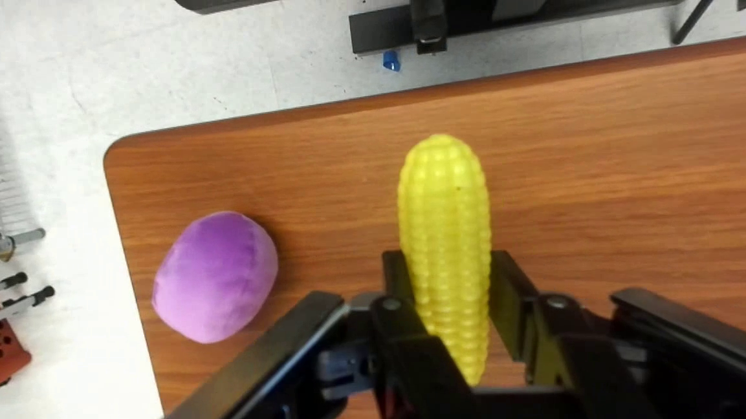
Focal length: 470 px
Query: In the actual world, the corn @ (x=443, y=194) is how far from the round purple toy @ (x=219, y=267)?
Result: A string stretched from the corn @ (x=443, y=194) to the round purple toy @ (x=219, y=267) would measure 13 cm.
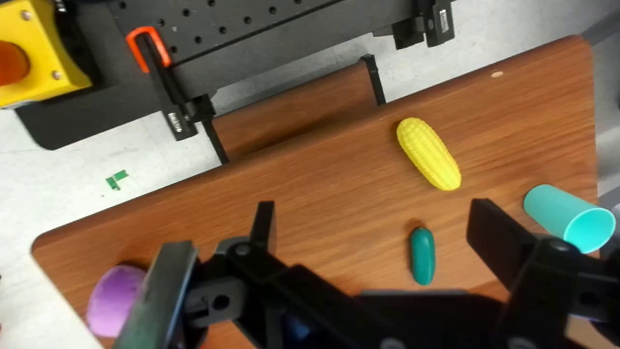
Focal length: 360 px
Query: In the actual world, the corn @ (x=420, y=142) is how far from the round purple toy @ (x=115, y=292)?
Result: A string stretched from the corn @ (x=420, y=142) to the round purple toy @ (x=115, y=292) would measure 32 cm.
